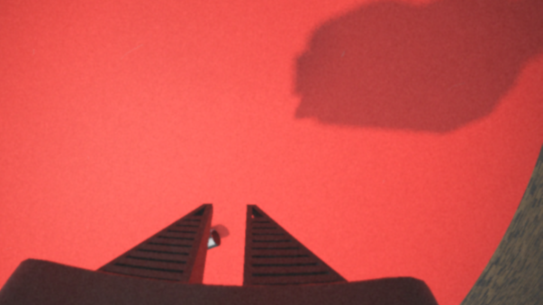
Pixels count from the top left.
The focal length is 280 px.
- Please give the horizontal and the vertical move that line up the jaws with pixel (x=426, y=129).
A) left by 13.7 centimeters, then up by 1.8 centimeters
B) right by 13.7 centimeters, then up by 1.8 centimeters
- B) right by 13.7 centimeters, then up by 1.8 centimeters
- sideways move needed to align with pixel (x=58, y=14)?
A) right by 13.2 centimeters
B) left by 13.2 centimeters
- B) left by 13.2 centimeters
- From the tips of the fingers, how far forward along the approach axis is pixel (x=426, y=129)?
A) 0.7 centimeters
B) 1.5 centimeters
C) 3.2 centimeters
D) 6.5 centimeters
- D) 6.5 centimeters
